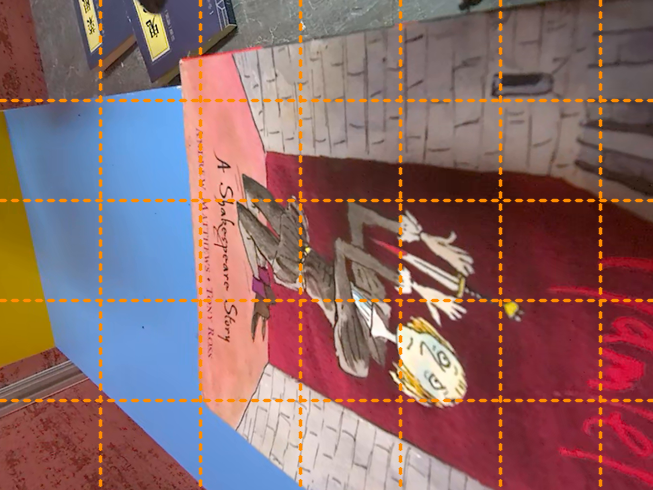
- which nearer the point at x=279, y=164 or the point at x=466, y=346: The point at x=466, y=346.
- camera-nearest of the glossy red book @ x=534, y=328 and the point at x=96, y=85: The glossy red book @ x=534, y=328.
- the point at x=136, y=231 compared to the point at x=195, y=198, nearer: The point at x=195, y=198.
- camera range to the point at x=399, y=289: 11.9 cm.
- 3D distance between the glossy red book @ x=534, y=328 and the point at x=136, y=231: 20.4 cm.
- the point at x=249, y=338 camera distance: 16.7 cm.
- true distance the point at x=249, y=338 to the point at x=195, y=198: 5.5 cm.
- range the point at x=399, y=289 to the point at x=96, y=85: 58.6 cm.
